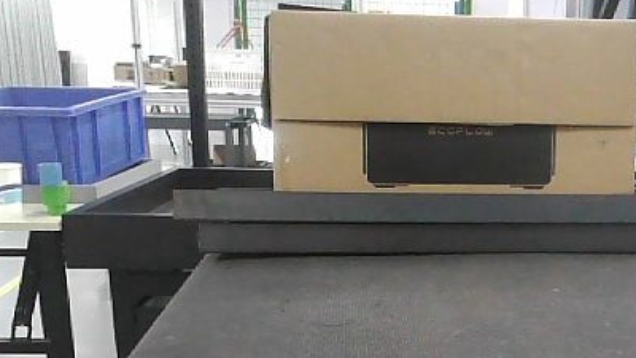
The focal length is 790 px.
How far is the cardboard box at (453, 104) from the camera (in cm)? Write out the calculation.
Real size ~ 20.7 cm
Endpoints: (453, 191), (455, 16)
Apparent size = sqrt((455 - 453)**2 + (191 - 16)**2) = 175 px
Depth = focal length * real size / apparent size = 790 * 20.7 / 175 = 93.4 cm
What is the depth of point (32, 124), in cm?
142.9
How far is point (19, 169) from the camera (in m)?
1.377
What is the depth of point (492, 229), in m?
0.985
